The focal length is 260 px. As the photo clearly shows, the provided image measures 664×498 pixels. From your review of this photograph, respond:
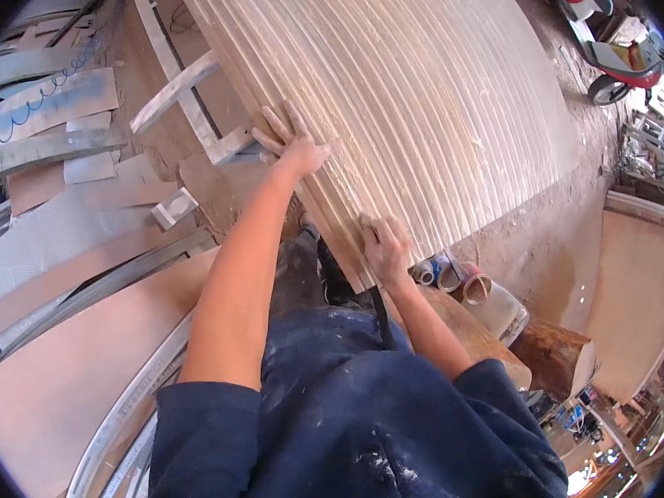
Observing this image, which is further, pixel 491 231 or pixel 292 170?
pixel 491 231

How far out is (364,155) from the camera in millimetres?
436

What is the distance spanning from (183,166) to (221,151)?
86.1 cm

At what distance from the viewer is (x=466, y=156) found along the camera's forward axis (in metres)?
0.44

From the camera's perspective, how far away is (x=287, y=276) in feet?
2.05

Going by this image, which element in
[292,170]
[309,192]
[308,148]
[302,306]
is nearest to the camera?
[292,170]

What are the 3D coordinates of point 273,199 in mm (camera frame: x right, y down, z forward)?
(-66, -56, 283)

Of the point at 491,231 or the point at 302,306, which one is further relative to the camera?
the point at 491,231

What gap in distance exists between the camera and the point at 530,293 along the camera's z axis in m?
1.42

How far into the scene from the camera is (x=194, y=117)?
43.5 cm

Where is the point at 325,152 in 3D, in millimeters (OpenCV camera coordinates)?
(-11, -153, 383)

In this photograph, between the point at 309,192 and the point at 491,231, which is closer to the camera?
the point at 309,192

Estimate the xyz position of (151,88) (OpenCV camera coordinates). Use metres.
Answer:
(-0.896, -0.796, 0.834)

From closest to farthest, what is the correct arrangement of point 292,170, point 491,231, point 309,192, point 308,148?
point 292,170 → point 308,148 → point 309,192 → point 491,231

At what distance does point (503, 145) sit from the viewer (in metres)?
0.43

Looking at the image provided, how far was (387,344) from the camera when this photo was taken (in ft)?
1.55

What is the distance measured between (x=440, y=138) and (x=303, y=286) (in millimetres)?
459

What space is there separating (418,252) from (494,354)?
1.859ft

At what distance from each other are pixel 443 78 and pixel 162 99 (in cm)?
58.4

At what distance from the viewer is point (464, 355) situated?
34.2 cm

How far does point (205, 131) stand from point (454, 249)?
1.32 meters

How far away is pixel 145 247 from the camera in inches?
37.98

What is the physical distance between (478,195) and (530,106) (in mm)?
275
